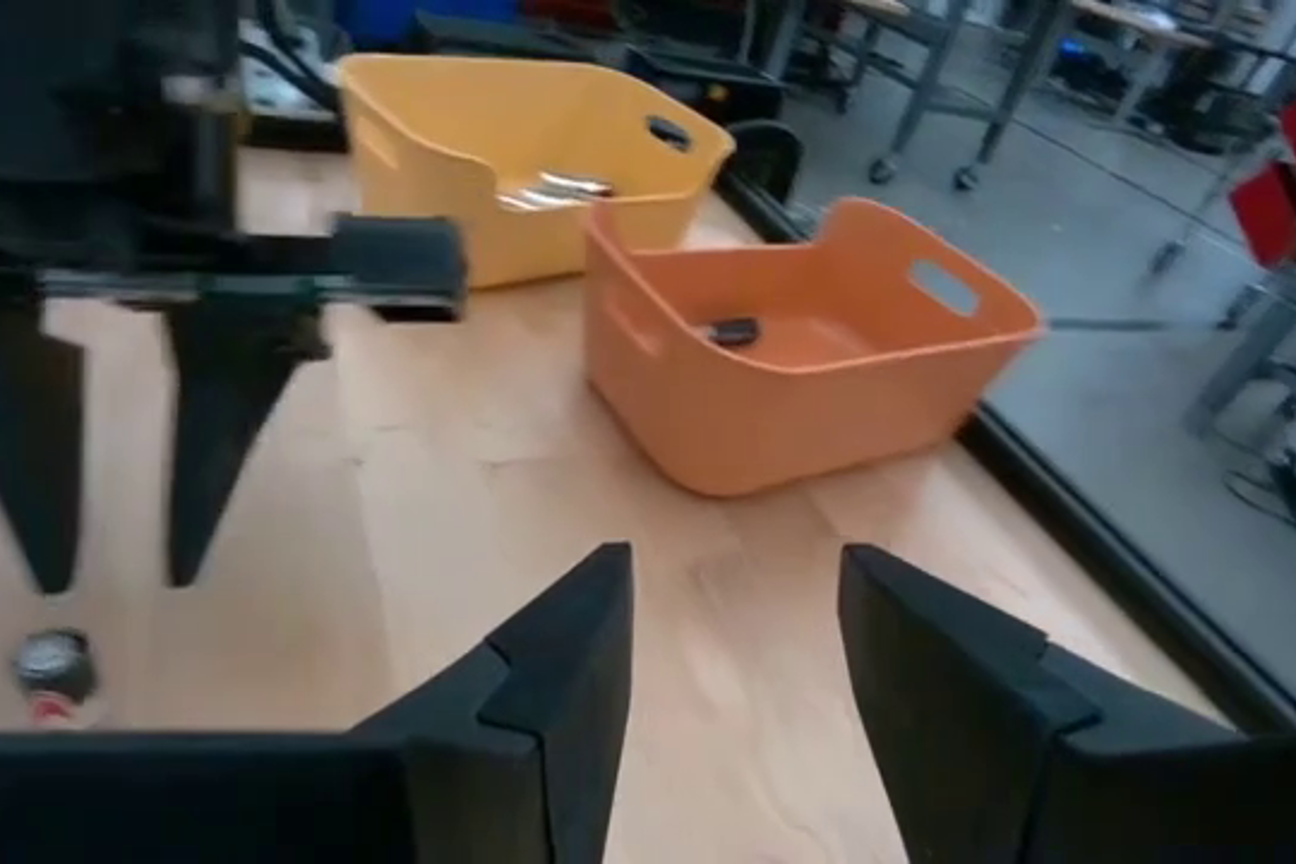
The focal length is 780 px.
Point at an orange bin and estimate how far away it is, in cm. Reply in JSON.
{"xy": [860, 375], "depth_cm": 30.3}
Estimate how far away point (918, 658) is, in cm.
8.1
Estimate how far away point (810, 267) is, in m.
0.44
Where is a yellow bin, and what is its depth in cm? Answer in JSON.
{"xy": [464, 123], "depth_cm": 48.9}
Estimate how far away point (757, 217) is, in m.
0.57
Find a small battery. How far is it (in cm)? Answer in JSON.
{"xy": [54, 663], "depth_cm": 16.7}
